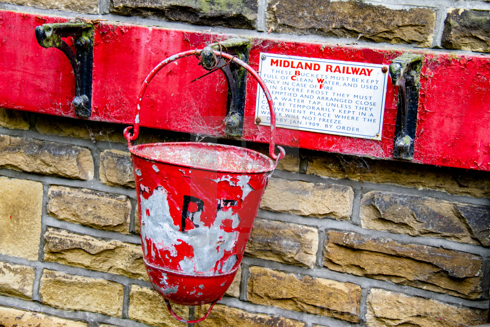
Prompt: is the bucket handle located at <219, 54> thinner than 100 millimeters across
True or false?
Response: False

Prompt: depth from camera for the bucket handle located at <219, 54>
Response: 1142 millimeters

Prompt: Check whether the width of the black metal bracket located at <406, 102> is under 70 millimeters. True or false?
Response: True

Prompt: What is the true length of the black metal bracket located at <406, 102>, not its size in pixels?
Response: 206 millimeters

